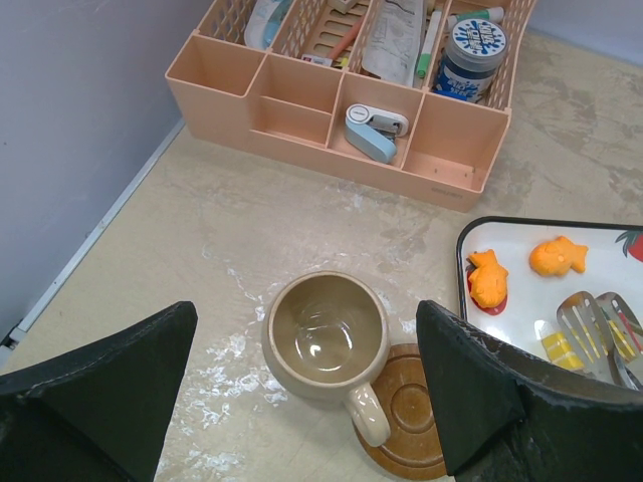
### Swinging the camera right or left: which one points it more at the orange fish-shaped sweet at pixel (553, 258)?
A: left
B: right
B: right

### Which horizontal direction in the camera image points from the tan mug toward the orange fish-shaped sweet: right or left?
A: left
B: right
B: right

